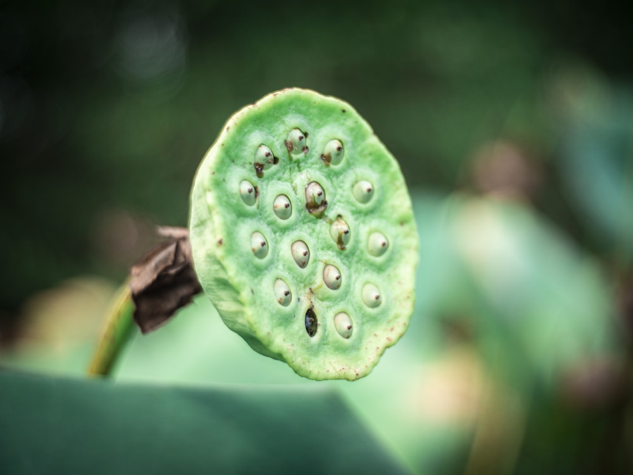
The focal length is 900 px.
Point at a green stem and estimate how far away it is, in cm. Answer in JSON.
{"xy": [114, 333], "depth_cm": 30.3}
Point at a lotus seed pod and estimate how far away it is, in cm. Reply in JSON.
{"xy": [308, 243], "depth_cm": 27.8}
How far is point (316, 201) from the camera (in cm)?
28.0
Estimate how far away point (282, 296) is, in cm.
26.1
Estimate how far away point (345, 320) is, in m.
0.276
